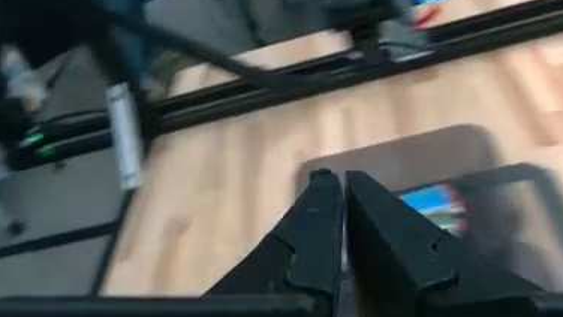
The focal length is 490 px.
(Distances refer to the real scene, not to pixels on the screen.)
* **distance between the spot at pixel 140,112 and the spot at pixel 379,124:** 36.6 centimetres.
* **the spot at pixel 446,223 z-depth:** 46.3 centimetres.
* **excess range of the spot at pixel 63,269 relative to the spot at pixel 107,54:** 121.2 centimetres.
* **the spot at pixel 198,171 distance from lens:** 68.9 centimetres.
* **the spot at pixel 379,124 depth from viewpoint:** 63.3 centimetres.
* **closer to camera (the spot at pixel 557,84 vs the spot at pixel 140,112):** The spot at pixel 557,84.
* **the spot at pixel 63,269 → the spot at pixel 557,84 length:** 182.4 centimetres.
